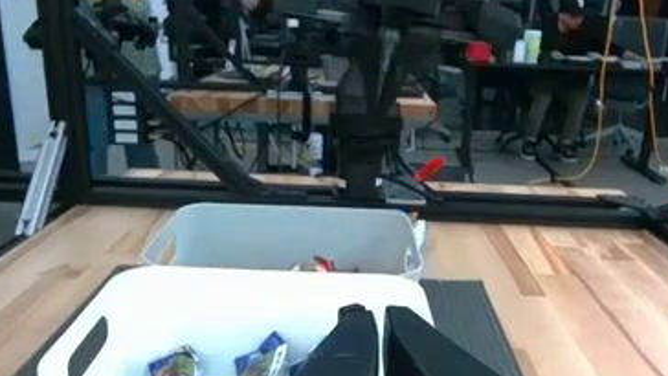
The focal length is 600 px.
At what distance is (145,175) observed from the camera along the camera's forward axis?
84.8 cm

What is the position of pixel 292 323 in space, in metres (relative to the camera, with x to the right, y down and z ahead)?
(-0.027, 0.090, 0.389)

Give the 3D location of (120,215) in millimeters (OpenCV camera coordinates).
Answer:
(-260, 34, 727)

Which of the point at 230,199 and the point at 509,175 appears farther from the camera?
the point at 509,175

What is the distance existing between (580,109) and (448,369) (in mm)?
4526

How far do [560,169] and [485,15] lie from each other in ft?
13.344

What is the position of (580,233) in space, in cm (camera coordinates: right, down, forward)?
(29.9, 5.6, 72.0)

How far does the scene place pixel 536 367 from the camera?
0.433 metres

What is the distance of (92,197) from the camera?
0.764 m

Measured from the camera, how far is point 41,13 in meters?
0.699

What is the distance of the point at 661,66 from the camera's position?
13.644 ft

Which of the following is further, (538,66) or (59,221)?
(538,66)

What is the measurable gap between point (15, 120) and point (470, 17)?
326.3 centimetres

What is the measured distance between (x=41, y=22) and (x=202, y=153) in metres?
0.232

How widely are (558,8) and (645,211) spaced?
381.0 centimetres

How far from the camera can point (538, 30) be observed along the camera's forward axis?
4.069 m

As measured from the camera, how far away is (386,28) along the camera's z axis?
46.1 cm

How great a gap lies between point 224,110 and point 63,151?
982 mm

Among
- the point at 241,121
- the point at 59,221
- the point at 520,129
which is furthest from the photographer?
the point at 520,129

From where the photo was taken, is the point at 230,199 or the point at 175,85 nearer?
the point at 230,199

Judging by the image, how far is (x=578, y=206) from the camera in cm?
77.7

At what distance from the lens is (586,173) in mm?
4154

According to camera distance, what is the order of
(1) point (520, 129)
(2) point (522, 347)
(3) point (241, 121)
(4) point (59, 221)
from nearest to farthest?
(2) point (522, 347) < (4) point (59, 221) < (3) point (241, 121) < (1) point (520, 129)
